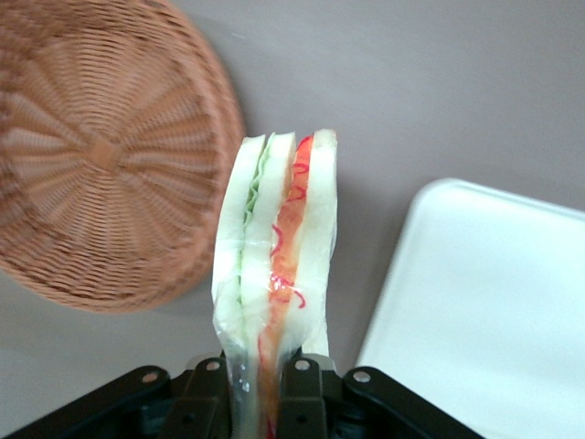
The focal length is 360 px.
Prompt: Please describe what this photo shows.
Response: A black gripper holds a wrapped sandwich with white bread and green and orange-red layers above a plain grey surface. A round brown woven basket lies at the upper left, and a white tray with rounded corners is on the right.

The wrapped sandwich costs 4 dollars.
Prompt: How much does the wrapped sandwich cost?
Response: 4 dollars

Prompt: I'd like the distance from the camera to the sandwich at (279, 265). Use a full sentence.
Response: The distance from the camera to the sandwich at (279, 265) comes out to 139 mm.

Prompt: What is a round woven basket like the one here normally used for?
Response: It is normally used for holding or serving things such as bread or fruit.

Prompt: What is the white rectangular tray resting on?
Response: A grey surface

